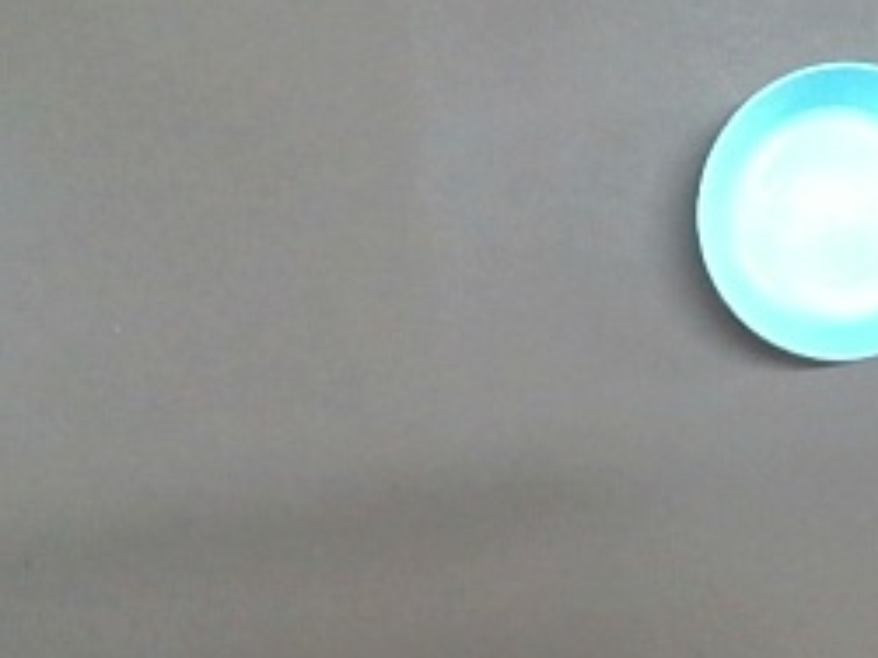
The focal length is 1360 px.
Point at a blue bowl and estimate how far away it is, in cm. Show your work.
Pixel: (844, 208)
Endpoints: (843, 64), (843, 362)
Apparent size = 362 - 64 = 298 px
Actual size ≈ 12.5 cm
Depth = focal length × actual size / apparent size = 1360 × 12.5 / 298 = 57.0 cm
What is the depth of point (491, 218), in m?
0.604
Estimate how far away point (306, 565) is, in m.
0.635
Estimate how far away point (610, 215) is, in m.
0.602
